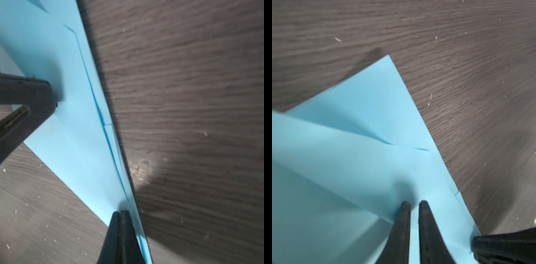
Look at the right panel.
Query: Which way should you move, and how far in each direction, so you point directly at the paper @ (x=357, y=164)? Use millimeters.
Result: left: 30; up: 34
